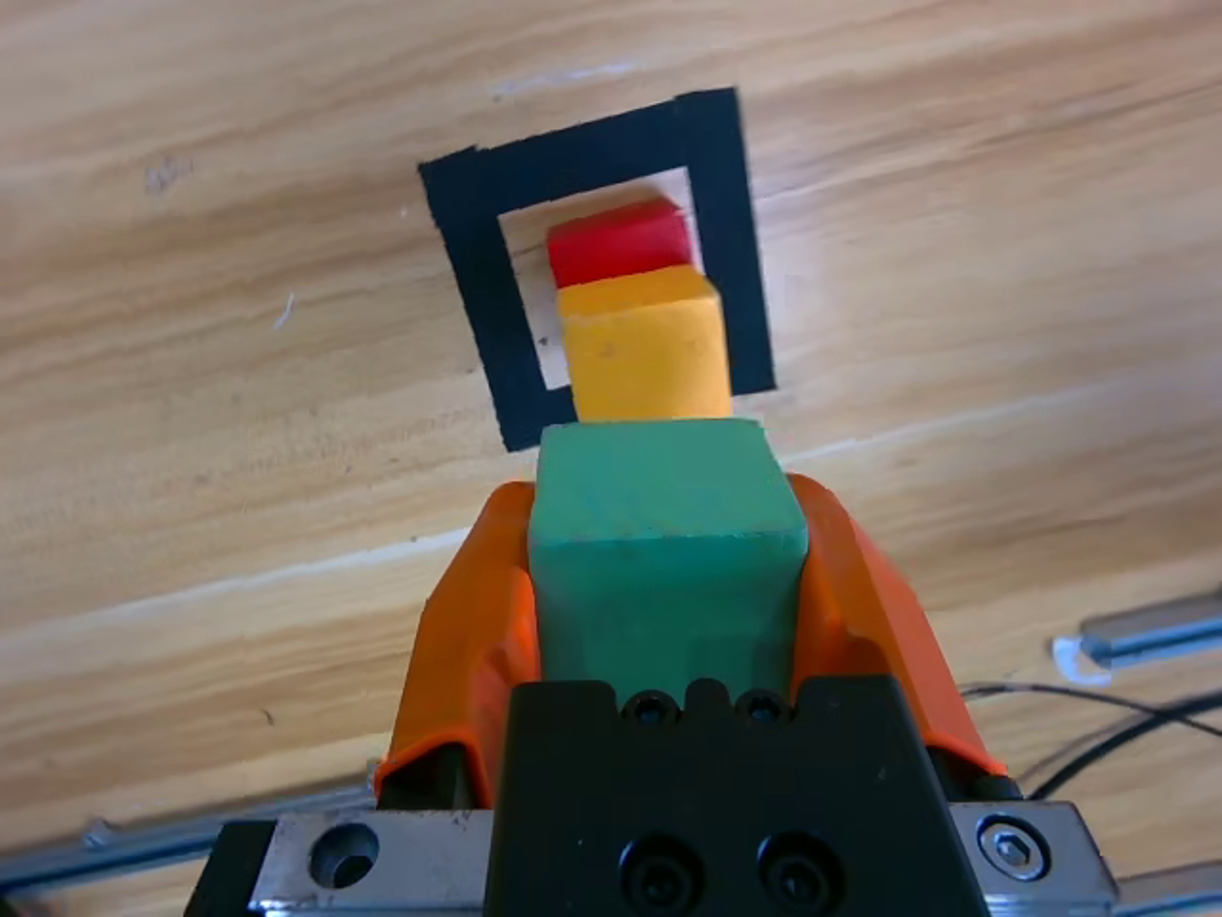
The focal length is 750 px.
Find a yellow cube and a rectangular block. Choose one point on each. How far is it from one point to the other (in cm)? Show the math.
Yellow cube: pixel (642, 333), depth ≈ 18.2 cm
Rectangular block: pixel (669, 526), depth ≈ 11.3 cm
Offset in the image plane ≈ 4.1 cm
Depth offset = 18.2 - 11.3 = 6.9 cm
Straight-line distance = √(offset in the image plane² + depth offset²) = √(4.1² + 6.9²) = 8.0 cm
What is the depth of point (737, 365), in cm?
27.1
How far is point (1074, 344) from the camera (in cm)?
27.4
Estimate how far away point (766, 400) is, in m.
0.28
